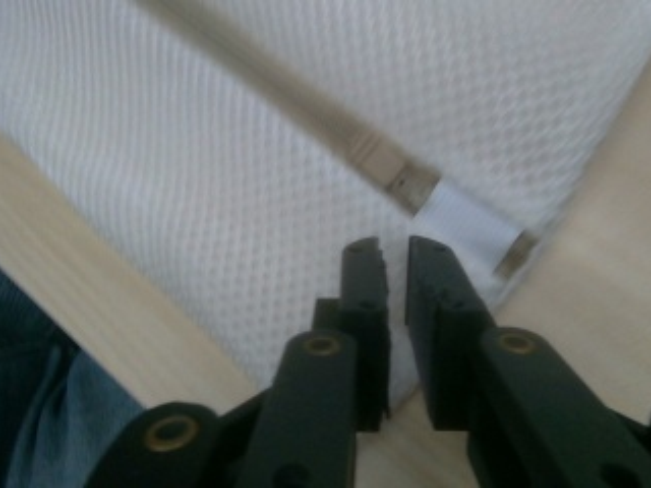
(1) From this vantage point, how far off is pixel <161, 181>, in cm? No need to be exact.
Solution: 14
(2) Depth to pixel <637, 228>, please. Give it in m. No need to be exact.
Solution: 0.11
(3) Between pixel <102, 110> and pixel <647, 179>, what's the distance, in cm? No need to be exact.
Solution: 17
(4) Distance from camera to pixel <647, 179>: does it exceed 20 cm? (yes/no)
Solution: No
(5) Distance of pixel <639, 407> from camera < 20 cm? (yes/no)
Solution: Yes
